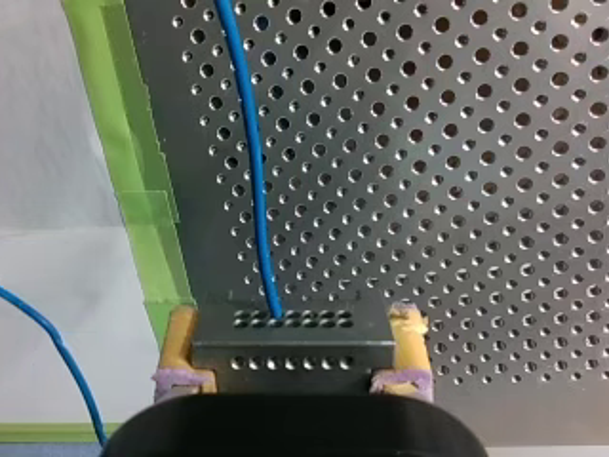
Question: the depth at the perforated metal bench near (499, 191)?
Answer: 36.1 centimeters

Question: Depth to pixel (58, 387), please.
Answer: 50.4 centimeters

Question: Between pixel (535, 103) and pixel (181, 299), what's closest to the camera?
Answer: pixel (535, 103)

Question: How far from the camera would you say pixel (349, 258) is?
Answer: 39.9 centimeters

